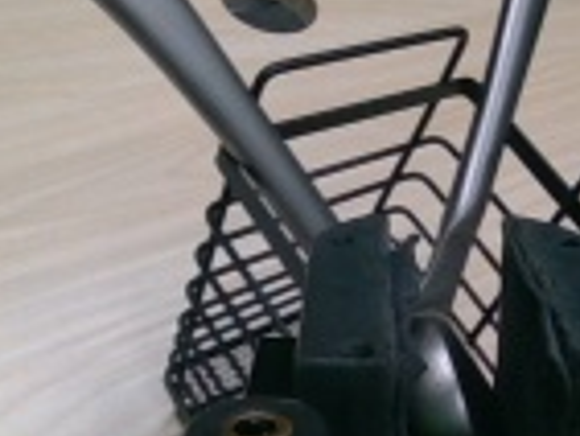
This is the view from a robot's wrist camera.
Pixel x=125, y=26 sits 18.2 cm from the camera.
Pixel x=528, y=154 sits 22.9 cm from the camera.
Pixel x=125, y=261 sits 33.4 cm from the camera.
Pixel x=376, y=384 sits 7.7 cm from the camera.
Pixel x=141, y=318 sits 32.1 cm from the camera.
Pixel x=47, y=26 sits 40.1 cm from the camera.
